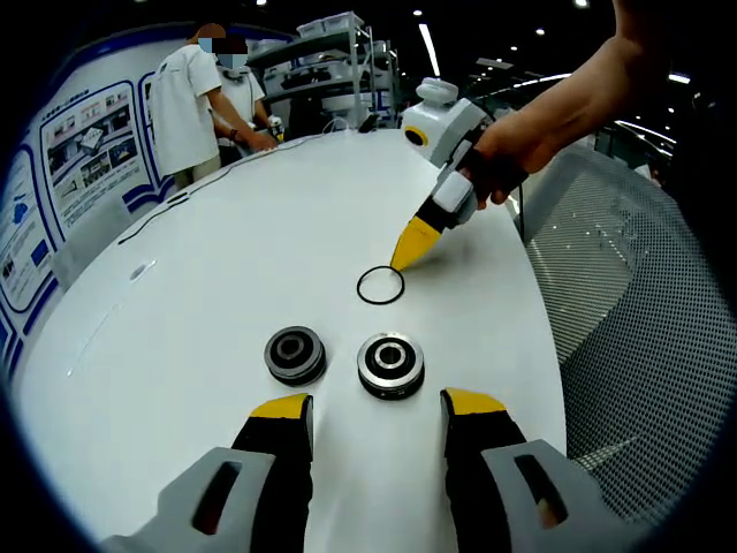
How far away does the surface at (x=303, y=413) sit from the point where this was shot (m)? About 0.088 m
Please tell me the depth of the surface at (x=205, y=175) as seen from the camera. Report lengths in m. About 0.938 m
Range to the surface at (x=440, y=278) (m)? About 0.226 m
Please report the distance between the lens and the surface at (x=282, y=234). Report lengths in m. About 0.315 m
The surface at (x=408, y=171) or the surface at (x=351, y=222): which one is nearer the camera? The surface at (x=351, y=222)
